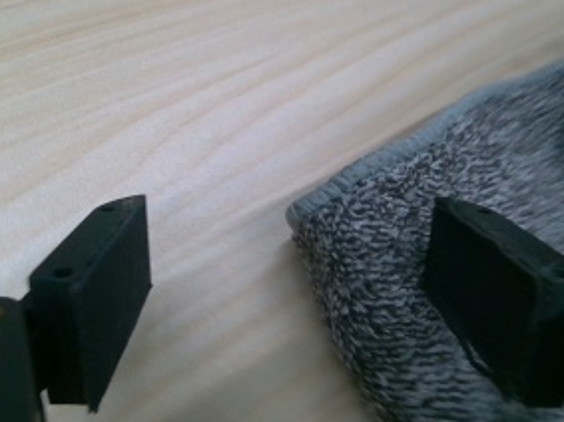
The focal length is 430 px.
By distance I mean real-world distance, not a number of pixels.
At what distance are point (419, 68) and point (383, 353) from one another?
12.5 cm

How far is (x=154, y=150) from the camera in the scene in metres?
0.135

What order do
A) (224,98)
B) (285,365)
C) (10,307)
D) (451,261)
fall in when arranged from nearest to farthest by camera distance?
(10,307) → (451,261) → (285,365) → (224,98)

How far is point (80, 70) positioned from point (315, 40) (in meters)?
0.090

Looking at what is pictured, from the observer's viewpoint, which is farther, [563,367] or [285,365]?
[285,365]

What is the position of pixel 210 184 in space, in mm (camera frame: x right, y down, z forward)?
(-22, -8, 133)

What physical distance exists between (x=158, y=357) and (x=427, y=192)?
3.27 inches

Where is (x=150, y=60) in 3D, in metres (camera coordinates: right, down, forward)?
(-0.047, -0.054, 0.151)

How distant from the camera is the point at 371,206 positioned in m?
0.107

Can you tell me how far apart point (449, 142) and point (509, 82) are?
5.0 cm

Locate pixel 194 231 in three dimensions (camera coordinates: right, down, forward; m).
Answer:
(-0.026, 0.006, 0.125)

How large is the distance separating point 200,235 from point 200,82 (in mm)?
59

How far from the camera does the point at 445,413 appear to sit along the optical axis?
0.308ft

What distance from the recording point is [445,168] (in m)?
0.127

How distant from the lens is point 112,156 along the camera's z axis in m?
0.131

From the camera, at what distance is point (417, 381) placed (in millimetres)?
96

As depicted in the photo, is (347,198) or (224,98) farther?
(224,98)

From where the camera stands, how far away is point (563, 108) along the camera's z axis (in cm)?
15.5

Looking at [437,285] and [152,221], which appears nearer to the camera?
[437,285]

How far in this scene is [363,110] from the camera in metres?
0.161

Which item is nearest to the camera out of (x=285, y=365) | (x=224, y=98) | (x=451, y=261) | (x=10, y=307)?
(x=10, y=307)

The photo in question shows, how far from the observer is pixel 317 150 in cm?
14.8

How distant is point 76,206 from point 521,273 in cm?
11.0
